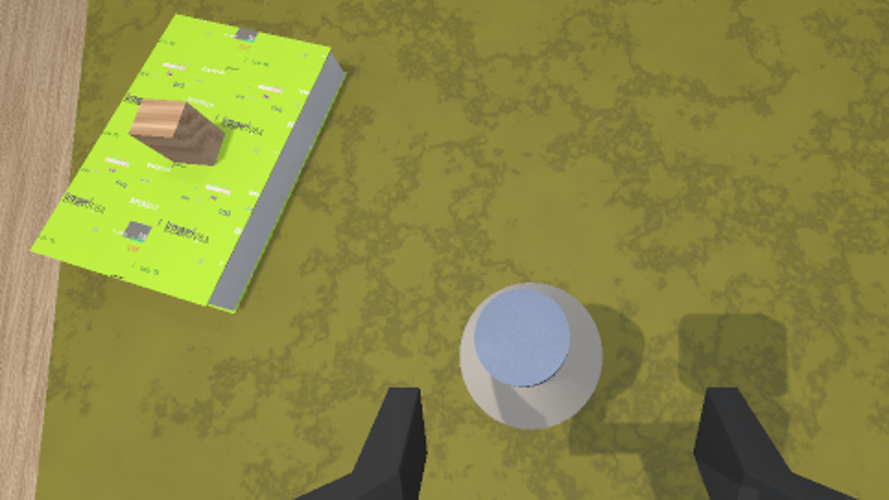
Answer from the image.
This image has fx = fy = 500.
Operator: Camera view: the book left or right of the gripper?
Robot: Left.
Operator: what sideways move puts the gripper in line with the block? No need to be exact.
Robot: Left 24cm.
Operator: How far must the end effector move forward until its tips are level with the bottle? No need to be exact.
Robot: Approx. 3cm.
